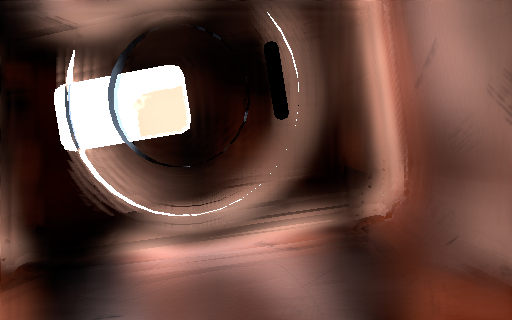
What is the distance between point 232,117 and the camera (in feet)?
0.204

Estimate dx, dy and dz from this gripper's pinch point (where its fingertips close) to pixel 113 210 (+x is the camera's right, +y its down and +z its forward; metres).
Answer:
(-0.025, 0.000, -0.095)

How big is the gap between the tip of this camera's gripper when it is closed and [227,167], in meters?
0.097

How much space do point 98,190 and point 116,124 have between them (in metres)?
0.013

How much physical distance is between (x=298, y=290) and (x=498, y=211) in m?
0.018

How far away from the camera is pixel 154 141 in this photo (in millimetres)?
64

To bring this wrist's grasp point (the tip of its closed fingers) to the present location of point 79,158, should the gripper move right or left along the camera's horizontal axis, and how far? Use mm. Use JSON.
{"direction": "left", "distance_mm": 31}

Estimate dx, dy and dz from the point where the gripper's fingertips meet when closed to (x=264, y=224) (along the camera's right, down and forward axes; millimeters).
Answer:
(2, 1, -101)

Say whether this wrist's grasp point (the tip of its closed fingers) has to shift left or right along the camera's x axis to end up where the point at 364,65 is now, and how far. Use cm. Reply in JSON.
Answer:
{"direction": "right", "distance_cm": 1.8}

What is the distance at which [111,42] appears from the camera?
0.062 meters

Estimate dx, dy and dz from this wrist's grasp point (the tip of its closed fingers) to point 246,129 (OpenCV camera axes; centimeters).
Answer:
(-0.1, -1.5, -9.7)

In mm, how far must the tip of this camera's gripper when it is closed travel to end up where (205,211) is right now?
97

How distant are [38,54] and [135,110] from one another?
20 mm

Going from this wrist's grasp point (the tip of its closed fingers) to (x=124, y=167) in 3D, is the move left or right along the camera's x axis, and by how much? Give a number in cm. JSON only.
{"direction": "left", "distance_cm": 2.3}

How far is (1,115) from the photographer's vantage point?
0.063 metres

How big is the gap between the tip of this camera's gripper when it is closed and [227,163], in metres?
0.097

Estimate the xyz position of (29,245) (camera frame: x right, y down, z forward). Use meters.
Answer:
(-0.039, 0.015, 0.062)
